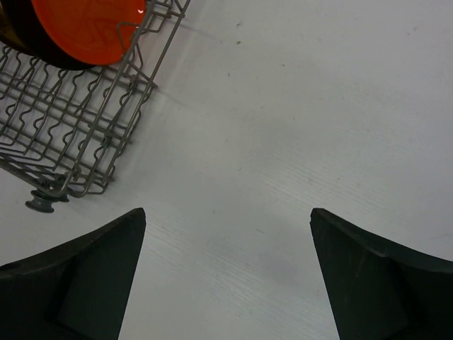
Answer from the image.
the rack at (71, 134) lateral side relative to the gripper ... Left.
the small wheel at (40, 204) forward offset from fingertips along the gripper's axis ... 3.7 inches.
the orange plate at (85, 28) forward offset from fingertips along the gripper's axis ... 11.3 inches.
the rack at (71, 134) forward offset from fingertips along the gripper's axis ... 9.0 inches.
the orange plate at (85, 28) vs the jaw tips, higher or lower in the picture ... Higher.
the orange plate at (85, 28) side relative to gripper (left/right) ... Left.
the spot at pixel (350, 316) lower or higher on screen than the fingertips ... Lower.
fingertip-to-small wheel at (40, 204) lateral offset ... Left: 8.1 inches.
